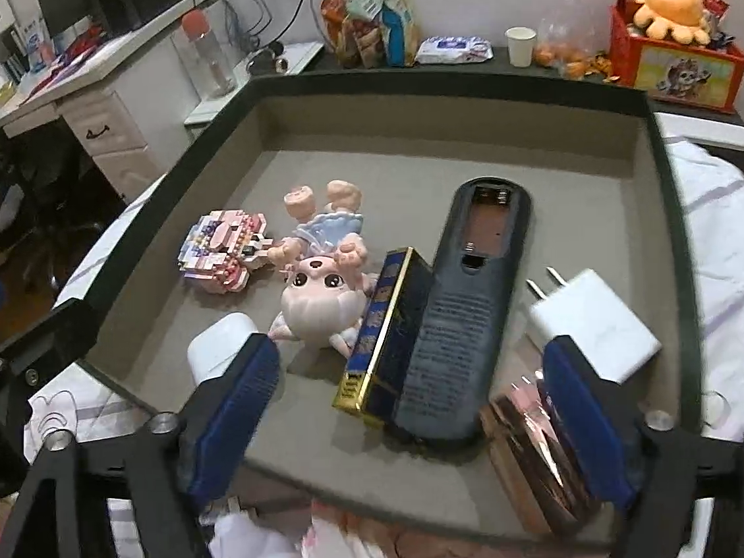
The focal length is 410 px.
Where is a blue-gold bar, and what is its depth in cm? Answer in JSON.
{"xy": [373, 379], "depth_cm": 14.9}
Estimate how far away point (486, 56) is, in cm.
95.9
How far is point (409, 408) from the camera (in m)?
0.156
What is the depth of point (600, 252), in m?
0.203
